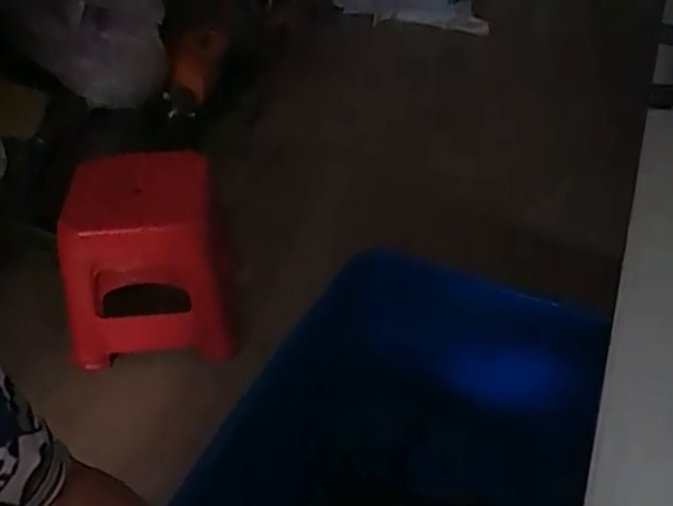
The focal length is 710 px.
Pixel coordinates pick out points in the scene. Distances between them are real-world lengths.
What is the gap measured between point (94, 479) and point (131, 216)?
2.731ft

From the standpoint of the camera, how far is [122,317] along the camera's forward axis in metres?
1.175

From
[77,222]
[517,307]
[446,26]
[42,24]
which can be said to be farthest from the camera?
[446,26]

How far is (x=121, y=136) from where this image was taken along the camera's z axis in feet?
5.337

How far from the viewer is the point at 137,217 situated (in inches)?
45.99

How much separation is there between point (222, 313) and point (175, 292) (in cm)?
9.1

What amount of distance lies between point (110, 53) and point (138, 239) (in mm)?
625

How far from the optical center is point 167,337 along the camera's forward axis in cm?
119.8

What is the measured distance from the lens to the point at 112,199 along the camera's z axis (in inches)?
47.23

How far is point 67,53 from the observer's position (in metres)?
1.572

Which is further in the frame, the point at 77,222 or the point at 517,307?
the point at 77,222

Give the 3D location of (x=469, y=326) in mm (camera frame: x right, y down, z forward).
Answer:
(190, 104, 1011)

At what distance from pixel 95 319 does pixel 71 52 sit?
27.56 inches

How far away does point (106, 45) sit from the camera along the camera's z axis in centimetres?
156.2

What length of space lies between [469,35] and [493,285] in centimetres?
182.3

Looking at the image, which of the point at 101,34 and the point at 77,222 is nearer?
the point at 77,222

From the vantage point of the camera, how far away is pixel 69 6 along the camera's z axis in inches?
59.87

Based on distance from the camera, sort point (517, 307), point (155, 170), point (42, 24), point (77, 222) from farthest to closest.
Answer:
point (42, 24)
point (155, 170)
point (77, 222)
point (517, 307)

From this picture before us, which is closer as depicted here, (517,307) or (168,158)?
(517,307)

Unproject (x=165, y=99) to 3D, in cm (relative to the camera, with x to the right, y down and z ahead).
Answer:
(-40.8, -36.5, 168.4)

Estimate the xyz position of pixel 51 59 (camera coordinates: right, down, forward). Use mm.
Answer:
(-639, -434, 1586)

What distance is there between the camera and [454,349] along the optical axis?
1026 mm

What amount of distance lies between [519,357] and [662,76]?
412 millimetres
